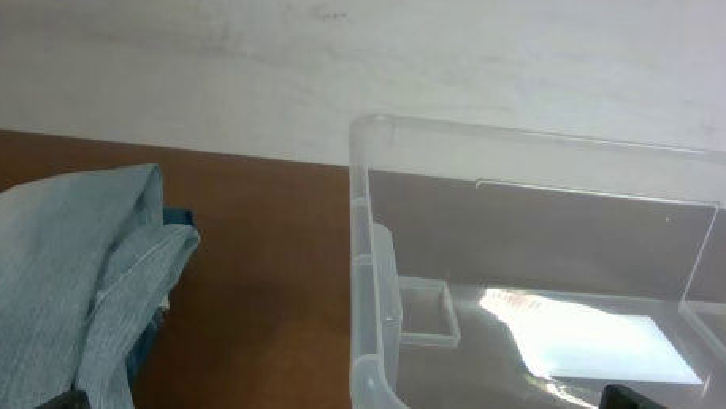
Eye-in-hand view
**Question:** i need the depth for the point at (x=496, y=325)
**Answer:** around 15.4 inches

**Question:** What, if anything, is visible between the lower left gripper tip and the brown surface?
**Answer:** Folded blue denim-like fabric

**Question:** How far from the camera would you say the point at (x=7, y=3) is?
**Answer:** around 21.7 inches

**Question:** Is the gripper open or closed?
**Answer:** The gripper appears to be open, with its two dark tips far apart at the bottom edge.

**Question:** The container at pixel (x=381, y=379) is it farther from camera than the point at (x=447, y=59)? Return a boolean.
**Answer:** false

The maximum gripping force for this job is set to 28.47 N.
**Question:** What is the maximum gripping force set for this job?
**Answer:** 28.47 N

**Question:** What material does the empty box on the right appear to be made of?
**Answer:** It appears to be made of clear plastic.

